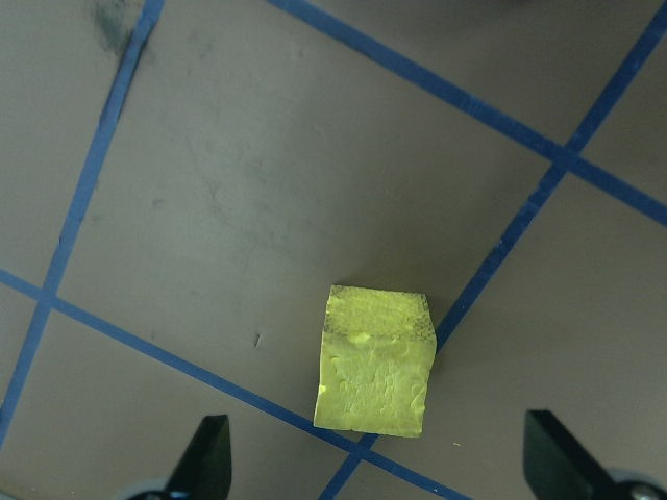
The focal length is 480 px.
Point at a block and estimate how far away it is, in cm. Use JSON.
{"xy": [378, 335], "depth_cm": 24.8}
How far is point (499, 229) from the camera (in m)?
0.28
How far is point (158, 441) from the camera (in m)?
0.35
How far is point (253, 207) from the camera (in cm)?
29.2
